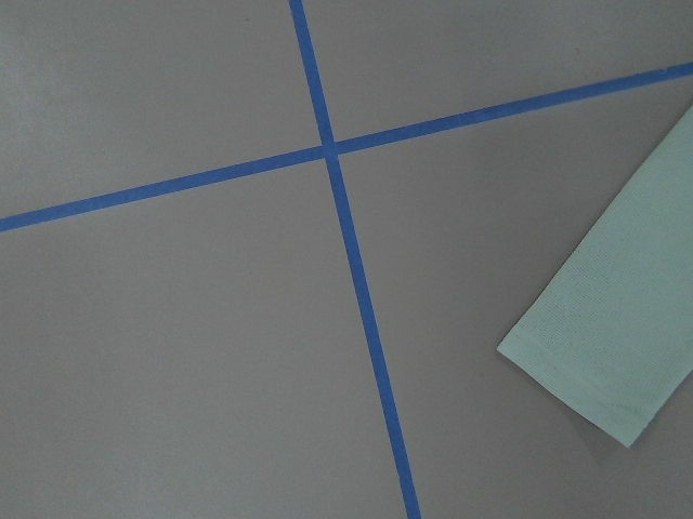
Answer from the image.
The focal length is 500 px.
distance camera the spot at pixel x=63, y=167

38.8 centimetres

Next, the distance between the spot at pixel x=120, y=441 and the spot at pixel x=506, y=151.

37.0 centimetres

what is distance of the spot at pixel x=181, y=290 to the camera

38.6 centimetres

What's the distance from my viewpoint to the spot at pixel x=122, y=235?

38.7 centimetres

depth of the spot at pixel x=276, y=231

38.7 centimetres

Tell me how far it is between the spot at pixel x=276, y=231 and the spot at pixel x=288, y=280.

3.9 centimetres

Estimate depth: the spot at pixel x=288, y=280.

38.6 centimetres

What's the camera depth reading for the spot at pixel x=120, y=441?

38.4 centimetres

